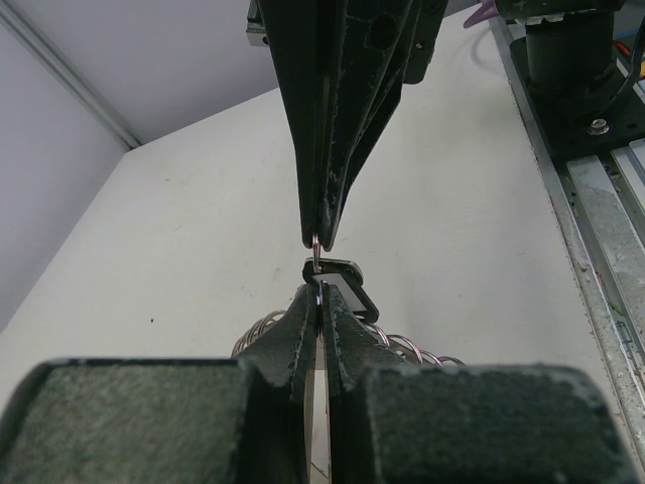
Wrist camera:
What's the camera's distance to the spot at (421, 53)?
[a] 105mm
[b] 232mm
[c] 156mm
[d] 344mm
[c] 156mm
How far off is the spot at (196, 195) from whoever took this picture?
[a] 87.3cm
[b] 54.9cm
[b] 54.9cm
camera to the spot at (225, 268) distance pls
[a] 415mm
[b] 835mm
[a] 415mm
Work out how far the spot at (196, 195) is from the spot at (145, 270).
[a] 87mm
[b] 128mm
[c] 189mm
[b] 128mm
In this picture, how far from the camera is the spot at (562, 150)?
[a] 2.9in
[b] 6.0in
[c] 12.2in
[c] 12.2in
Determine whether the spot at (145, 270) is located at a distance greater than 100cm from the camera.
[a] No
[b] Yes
[a] No
